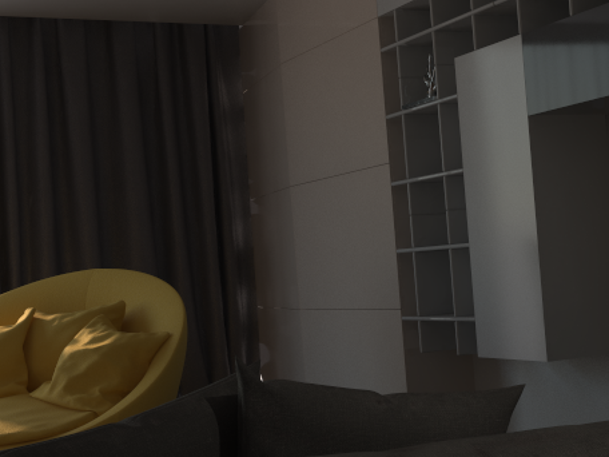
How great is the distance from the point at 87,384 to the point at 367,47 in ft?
6.96

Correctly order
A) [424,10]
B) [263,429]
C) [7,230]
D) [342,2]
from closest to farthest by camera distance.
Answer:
[263,429], [424,10], [342,2], [7,230]

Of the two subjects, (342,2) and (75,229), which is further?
(75,229)

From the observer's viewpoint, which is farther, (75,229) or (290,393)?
(75,229)

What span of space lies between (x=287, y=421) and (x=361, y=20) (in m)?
4.32

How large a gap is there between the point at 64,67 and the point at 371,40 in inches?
87.9

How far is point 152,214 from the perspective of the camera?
7.43 metres

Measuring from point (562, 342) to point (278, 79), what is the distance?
2.78 metres

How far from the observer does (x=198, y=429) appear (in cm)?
170

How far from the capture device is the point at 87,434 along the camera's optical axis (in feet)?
5.38

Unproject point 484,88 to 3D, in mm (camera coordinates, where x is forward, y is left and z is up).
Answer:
(4840, -740, 573)

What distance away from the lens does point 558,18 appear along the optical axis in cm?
467

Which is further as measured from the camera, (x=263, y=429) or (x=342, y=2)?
(x=342, y=2)

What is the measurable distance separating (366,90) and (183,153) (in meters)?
2.06

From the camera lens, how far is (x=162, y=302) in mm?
5295

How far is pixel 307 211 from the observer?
646 cm

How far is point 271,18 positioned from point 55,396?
2.83m

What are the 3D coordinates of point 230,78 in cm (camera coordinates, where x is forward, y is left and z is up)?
(765, 48, 97)

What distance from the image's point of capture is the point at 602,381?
4844 millimetres

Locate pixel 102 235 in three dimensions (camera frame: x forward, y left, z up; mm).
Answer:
(7260, 1248, -47)

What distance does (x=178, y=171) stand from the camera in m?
7.39

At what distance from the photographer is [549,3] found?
4.66 m

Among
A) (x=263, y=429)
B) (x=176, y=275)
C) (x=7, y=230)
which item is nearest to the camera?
(x=263, y=429)
